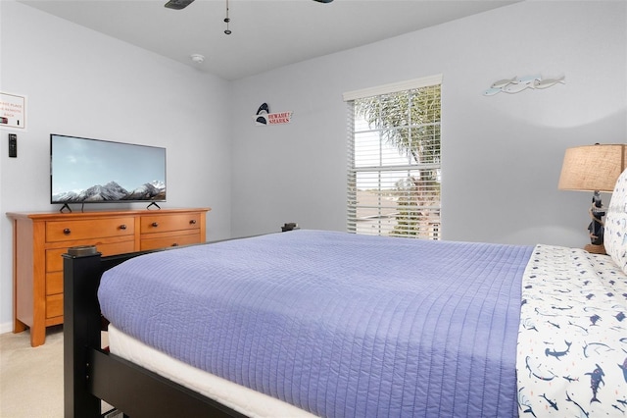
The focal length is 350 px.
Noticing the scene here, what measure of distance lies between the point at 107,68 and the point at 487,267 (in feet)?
12.1

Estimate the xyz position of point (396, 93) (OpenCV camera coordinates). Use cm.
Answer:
(81, -113, 341)

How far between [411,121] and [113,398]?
308cm

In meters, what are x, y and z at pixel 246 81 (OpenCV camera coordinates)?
(-0.86, -1.62, 4.44)

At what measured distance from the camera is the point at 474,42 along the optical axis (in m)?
2.94

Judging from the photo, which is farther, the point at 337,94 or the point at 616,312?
the point at 337,94

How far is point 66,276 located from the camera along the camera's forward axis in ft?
4.16

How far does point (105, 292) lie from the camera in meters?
1.25

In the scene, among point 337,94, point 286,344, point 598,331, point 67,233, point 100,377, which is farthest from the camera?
point 337,94

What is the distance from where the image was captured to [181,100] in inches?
157

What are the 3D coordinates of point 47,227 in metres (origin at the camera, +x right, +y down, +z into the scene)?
(-1.86, 0.13, 2.43)

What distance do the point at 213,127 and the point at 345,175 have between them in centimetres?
188

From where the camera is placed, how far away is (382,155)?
3523 mm

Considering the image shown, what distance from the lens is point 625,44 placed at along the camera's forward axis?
94.9 inches

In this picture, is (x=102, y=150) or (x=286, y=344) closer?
(x=286, y=344)

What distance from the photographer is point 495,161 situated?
9.42ft

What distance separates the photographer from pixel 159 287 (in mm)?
1147

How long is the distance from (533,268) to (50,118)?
3575 mm

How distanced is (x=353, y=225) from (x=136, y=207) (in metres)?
2.23

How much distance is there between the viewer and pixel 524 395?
0.59m

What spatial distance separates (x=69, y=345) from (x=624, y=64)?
3580mm

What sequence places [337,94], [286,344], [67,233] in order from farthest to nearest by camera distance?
[337,94], [67,233], [286,344]

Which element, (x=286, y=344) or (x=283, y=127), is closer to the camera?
(x=286, y=344)
